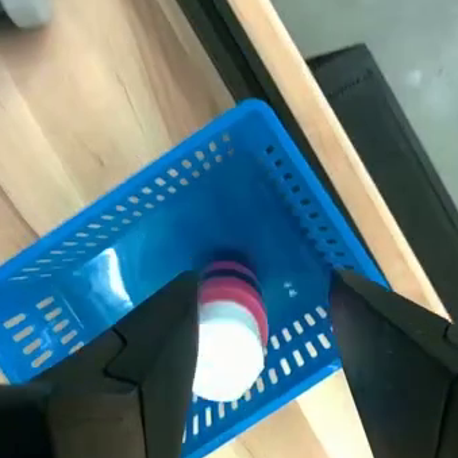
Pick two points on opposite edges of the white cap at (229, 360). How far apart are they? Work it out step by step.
True size ≈ 3.1 cm
Edge pixels: (226, 400), (234, 302)
Size in the image = √((234 - 226)² + (400 - 302)²) = 98 px
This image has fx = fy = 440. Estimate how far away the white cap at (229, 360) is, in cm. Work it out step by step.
Distance = focal length · true size / size in the image = 440 · 3.1 / 98 = 13.9 cm
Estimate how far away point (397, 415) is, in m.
0.078
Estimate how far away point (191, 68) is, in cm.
23.5
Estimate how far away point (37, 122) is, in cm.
23.5
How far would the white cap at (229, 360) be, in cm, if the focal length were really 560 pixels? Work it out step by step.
Distance = focal length · true size / size in the image = 560 · 3.1 / 98 = 17.7 cm
